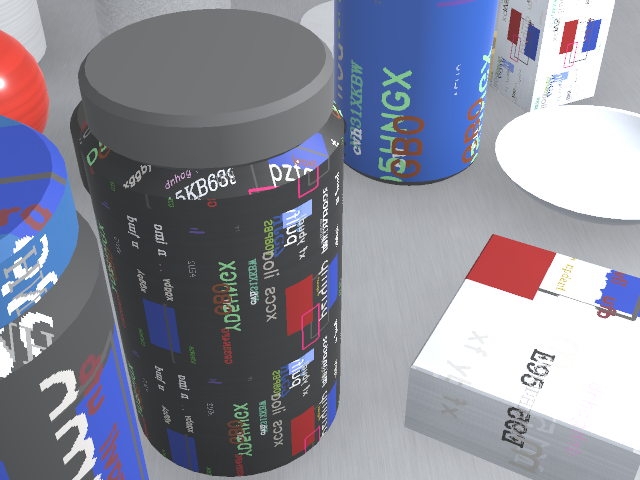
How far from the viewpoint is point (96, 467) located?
0.158 m

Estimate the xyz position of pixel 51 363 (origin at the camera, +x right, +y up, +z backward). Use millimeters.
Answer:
(-44, -20, -136)

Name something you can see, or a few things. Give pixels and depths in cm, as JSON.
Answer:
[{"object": "jar", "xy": [221, 230], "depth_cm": 20.2}]

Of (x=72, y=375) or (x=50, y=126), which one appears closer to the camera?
(x=72, y=375)

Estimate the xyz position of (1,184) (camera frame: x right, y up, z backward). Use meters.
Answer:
(-0.052, 0.009, -0.136)

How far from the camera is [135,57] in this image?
211mm

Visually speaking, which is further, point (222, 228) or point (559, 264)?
point (559, 264)

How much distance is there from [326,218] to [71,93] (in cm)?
30.4

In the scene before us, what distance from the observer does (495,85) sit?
1.559ft

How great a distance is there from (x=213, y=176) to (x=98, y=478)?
0.241 feet

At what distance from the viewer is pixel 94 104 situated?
196 mm

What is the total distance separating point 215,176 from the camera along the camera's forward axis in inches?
7.74

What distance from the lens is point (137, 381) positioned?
0.834 feet

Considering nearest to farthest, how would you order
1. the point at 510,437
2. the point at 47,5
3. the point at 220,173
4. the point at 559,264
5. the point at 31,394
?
the point at 31,394
the point at 220,173
the point at 510,437
the point at 559,264
the point at 47,5

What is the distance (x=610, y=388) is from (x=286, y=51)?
0.472 feet

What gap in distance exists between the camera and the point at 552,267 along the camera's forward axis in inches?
11.94

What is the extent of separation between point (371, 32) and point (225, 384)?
7.22 inches

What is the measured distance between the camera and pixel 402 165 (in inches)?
15.31
